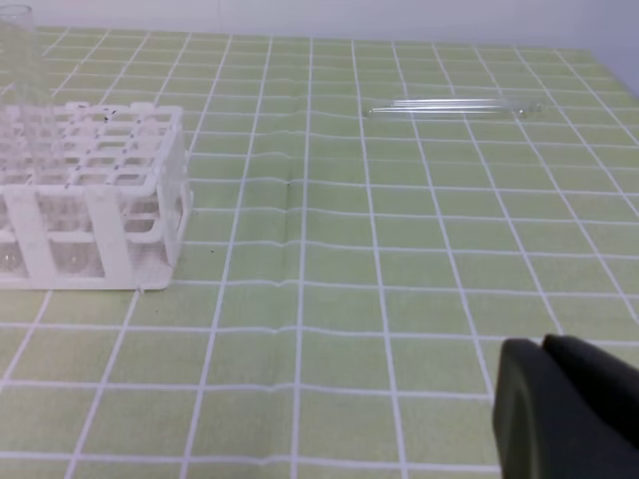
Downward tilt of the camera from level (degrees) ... 35
